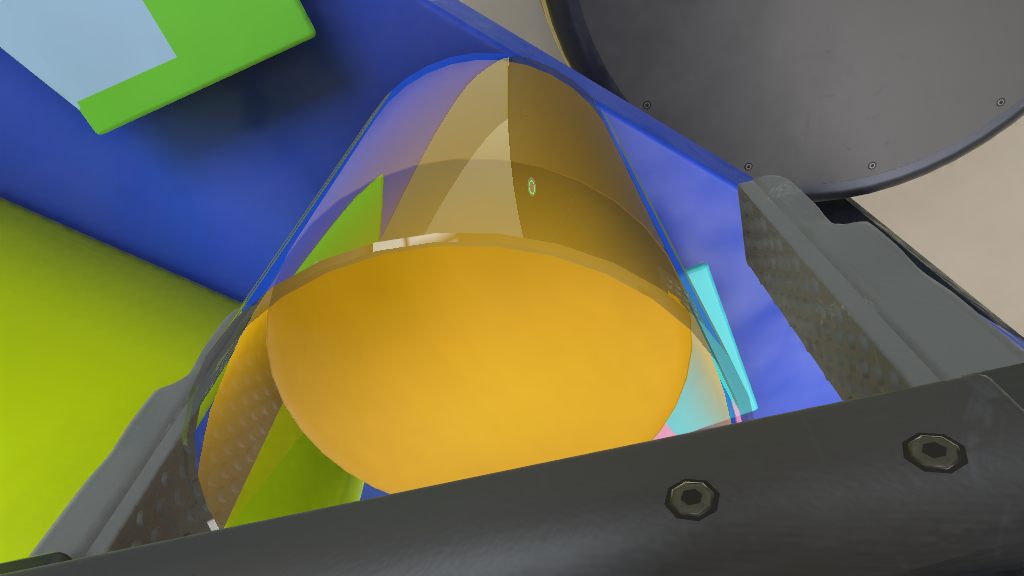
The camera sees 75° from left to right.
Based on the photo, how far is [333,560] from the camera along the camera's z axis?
6.5 cm

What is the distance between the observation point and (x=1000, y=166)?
3.177ft

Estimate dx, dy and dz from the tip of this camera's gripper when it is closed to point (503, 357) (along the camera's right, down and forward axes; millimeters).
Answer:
(1, 16, -19)

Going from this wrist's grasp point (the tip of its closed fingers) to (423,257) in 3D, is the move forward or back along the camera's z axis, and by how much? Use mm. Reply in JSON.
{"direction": "back", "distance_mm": 30}

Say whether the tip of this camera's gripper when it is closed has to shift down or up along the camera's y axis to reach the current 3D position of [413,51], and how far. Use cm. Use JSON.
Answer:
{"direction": "up", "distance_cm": 6.9}

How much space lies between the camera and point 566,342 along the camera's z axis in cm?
13.6

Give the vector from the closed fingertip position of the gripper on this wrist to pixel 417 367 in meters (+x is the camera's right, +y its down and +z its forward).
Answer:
(-0.017, 0.018, -0.018)

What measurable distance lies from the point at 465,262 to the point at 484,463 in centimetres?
5.1

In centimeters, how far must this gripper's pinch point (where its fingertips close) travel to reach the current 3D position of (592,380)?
3.3

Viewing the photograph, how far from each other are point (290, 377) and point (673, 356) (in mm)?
80

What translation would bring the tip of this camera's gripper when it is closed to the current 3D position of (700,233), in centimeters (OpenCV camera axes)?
(6.7, -1.7, 7.1)

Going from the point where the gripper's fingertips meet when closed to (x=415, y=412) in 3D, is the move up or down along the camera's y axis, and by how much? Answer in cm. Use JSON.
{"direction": "down", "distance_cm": 2.9}

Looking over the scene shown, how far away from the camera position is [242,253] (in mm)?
229

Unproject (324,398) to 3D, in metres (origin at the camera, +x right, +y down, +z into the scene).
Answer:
(-0.040, 0.024, 0.142)

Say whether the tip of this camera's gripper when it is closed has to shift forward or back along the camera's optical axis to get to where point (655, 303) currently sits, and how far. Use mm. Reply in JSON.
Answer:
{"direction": "back", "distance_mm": 25}

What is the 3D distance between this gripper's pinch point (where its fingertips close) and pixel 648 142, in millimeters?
85

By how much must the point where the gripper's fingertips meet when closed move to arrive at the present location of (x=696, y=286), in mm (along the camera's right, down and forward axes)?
(61, 1, 54)

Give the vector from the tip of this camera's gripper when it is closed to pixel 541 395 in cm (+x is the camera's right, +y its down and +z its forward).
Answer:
(0.9, 2.5, -1.4)

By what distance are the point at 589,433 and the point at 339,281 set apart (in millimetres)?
64

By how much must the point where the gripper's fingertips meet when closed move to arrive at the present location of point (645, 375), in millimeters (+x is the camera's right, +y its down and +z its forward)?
(30, 20, -16)
